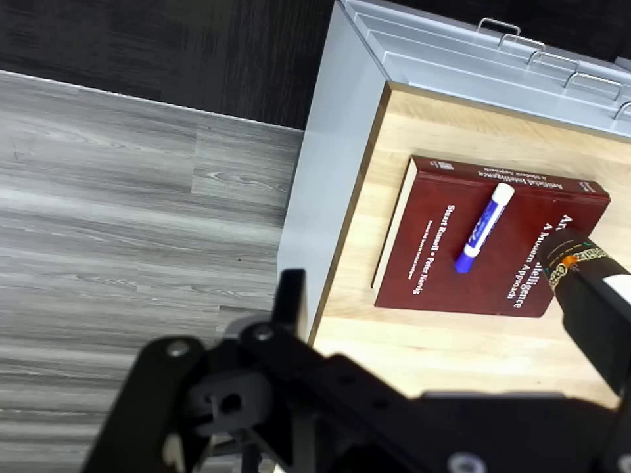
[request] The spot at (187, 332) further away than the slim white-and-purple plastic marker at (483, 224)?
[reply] Yes
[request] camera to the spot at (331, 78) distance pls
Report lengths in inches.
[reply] The spot at (331, 78) sits about 39 inches away.
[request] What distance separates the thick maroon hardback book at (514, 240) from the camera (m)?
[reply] 0.56 metres from the camera.
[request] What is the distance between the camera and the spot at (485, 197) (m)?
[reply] It's roughly 0.53 metres from the lens.
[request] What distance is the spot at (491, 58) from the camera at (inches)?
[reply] I'd say 33 inches.
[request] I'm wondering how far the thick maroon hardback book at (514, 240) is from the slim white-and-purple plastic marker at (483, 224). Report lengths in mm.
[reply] They're about 64 millimetres apart.
